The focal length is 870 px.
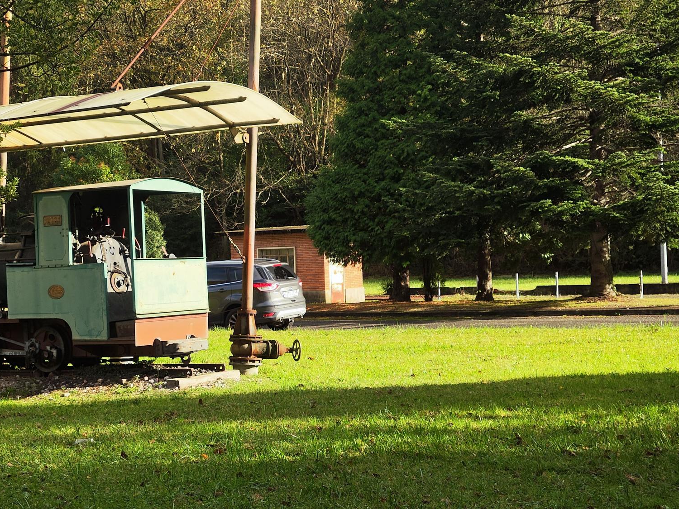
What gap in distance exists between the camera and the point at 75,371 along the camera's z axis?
41.6 feet

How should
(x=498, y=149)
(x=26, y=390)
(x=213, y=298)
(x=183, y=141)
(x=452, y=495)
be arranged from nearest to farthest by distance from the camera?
(x=452, y=495), (x=26, y=390), (x=213, y=298), (x=498, y=149), (x=183, y=141)

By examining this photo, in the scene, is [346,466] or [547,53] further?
[547,53]

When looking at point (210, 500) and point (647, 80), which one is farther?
point (647, 80)

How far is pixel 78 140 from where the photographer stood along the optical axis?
12.6 m

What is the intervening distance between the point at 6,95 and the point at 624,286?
24.9 meters

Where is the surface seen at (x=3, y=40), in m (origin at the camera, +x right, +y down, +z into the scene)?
(-5.49, -3.50, 13.95)

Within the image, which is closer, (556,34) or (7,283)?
(7,283)

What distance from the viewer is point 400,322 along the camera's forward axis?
2339 cm

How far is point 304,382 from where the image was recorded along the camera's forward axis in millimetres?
11468

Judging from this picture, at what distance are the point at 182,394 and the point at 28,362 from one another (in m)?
3.15

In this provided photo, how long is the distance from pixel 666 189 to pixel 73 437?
718 inches

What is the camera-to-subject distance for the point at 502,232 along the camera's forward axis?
2768cm

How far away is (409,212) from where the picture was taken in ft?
89.4

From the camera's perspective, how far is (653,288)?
3310cm

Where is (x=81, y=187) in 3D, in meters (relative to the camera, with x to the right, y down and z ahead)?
(-3.61, -0.93, 12.02)

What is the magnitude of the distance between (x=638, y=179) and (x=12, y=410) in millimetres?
18152

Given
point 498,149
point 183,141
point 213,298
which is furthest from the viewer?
point 183,141

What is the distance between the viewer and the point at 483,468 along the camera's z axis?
20.9 feet

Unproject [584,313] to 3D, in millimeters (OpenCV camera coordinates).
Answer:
(6608, 1592, 23861)

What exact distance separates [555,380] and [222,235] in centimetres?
3425

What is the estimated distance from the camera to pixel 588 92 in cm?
2345

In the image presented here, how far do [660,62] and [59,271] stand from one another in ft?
61.4
